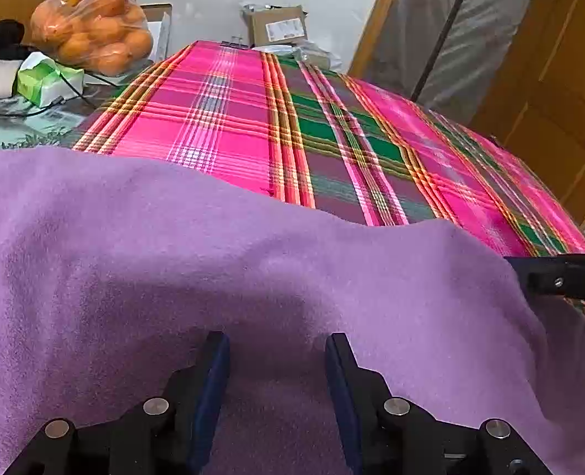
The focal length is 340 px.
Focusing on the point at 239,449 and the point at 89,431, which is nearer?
the point at 89,431

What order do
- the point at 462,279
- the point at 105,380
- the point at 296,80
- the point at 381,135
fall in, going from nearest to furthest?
the point at 105,380 < the point at 462,279 < the point at 381,135 < the point at 296,80

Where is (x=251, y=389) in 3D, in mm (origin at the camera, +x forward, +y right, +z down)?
(114, -15, 55)

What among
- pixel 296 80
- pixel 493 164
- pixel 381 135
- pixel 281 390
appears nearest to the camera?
pixel 281 390

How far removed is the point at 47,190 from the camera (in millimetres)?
115

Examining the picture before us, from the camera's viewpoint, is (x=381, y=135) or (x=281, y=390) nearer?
(x=281, y=390)

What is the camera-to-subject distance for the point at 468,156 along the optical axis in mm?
463

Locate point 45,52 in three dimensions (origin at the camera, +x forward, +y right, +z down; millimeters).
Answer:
(492, -510, -400)

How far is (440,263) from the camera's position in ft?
0.606

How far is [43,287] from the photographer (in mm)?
99

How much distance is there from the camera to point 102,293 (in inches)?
4.28

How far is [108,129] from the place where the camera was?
0.222 metres

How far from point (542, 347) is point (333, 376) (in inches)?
6.70

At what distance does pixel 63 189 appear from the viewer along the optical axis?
4.68 inches

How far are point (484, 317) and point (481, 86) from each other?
191.2 centimetres

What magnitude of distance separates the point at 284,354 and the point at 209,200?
76 millimetres

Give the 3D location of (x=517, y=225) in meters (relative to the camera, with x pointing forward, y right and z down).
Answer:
(0.336, 0.265, -0.017)

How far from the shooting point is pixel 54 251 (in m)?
0.107

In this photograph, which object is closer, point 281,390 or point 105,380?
point 105,380

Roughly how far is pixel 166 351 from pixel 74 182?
0.083m

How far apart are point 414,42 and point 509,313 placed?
170.7cm

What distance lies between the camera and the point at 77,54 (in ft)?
1.741

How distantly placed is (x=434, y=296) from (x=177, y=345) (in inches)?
5.17
